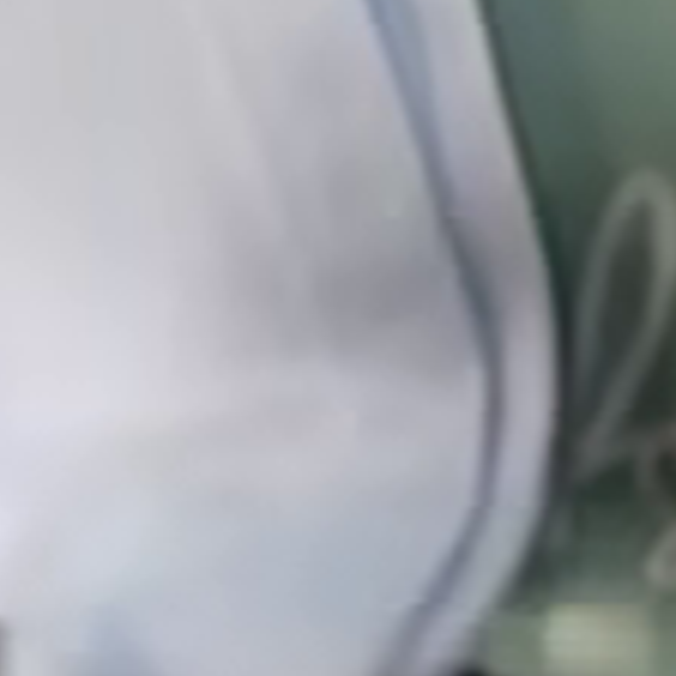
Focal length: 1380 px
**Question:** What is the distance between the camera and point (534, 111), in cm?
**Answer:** Approximately 12.2 centimetres

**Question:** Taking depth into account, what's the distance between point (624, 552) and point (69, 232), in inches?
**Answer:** Approximately 2.7 inches

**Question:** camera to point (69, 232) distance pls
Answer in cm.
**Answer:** Approximately 15.5 centimetres

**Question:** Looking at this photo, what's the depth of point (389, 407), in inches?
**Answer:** Approximately 5.9 inches

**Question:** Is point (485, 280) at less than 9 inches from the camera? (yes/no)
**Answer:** Yes

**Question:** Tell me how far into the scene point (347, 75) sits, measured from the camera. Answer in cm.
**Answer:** Approximately 12.6 centimetres

